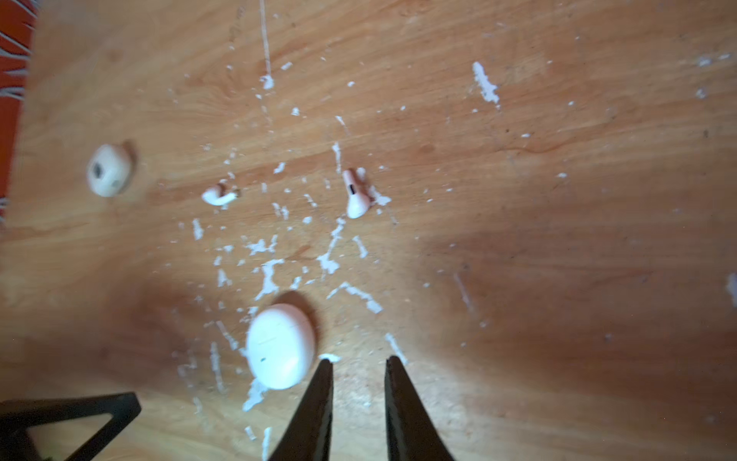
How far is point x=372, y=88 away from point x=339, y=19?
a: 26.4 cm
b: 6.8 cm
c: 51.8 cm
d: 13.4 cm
b: 6.8 cm

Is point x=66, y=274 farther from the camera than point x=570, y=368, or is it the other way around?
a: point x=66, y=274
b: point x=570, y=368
a: point x=66, y=274

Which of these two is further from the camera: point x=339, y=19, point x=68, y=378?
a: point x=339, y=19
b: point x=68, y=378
b: point x=68, y=378

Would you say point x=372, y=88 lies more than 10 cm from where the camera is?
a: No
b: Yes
b: Yes

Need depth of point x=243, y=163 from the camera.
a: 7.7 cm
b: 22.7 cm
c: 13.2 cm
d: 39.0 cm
b: 22.7 cm

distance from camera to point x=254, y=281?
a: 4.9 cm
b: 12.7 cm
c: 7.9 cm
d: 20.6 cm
d: 20.6 cm

